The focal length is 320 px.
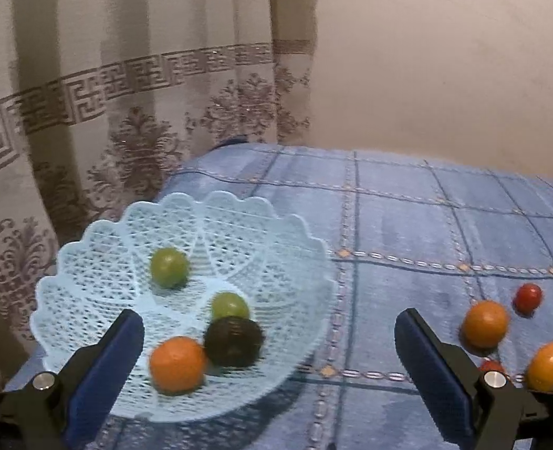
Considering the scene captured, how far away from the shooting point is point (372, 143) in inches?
44.71

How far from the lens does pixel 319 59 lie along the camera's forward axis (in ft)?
3.384

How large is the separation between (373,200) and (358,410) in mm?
264

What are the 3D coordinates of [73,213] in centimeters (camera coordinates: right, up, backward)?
(-22.7, 1.3, -31.2)

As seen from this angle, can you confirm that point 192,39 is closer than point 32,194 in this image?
No

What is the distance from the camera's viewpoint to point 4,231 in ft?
0.609

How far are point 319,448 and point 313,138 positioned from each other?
3.712 ft

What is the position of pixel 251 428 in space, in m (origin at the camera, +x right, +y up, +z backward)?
(-0.015, -0.125, -0.171)

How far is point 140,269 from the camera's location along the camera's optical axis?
0.275m

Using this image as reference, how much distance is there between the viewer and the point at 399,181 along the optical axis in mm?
437

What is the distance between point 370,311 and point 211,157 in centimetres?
34.7

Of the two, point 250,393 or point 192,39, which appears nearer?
point 250,393

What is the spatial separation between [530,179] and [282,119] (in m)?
0.852

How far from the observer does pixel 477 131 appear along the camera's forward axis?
986mm

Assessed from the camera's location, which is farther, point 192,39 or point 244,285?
point 192,39

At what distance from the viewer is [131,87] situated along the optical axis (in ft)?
1.274

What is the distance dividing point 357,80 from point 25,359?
45.69 inches

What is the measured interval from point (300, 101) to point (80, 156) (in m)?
0.940

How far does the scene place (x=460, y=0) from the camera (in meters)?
0.770

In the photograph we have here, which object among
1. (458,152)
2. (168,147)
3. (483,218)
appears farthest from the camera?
(458,152)

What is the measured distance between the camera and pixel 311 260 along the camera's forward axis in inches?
9.36

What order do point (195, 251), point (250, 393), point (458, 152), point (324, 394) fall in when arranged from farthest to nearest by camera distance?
point (458, 152)
point (195, 251)
point (324, 394)
point (250, 393)

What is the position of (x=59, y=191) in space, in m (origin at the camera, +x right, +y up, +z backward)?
(-0.246, 0.038, -0.306)
